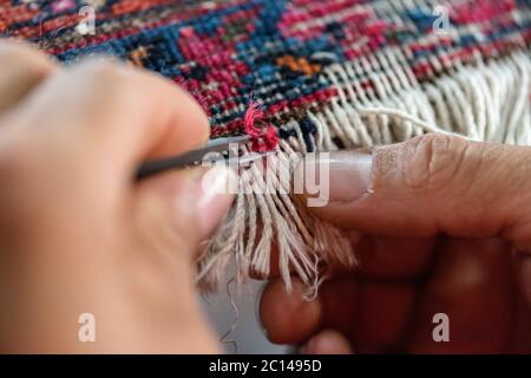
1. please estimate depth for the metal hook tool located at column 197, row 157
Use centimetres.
Approx. 21.9 cm.
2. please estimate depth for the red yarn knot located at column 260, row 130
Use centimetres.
Approx. 27.7 cm.
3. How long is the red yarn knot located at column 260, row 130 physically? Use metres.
Approx. 0.014 m.
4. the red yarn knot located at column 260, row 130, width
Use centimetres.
Approx. 0.7 cm.
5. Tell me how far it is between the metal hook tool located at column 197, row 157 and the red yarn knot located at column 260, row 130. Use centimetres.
Approx. 6.0 cm.
